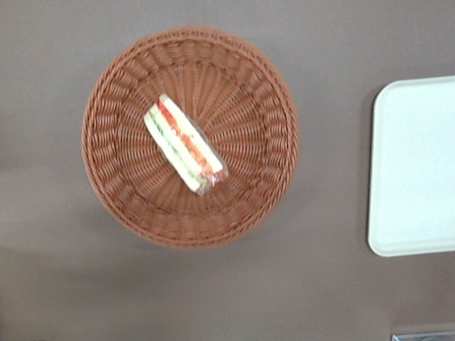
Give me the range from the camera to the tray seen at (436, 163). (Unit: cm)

58 cm

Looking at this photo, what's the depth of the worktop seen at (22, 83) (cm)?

54 cm

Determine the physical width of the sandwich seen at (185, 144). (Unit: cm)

5 cm

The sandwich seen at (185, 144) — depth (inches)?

19 in

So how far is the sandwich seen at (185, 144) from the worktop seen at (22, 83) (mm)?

268 mm

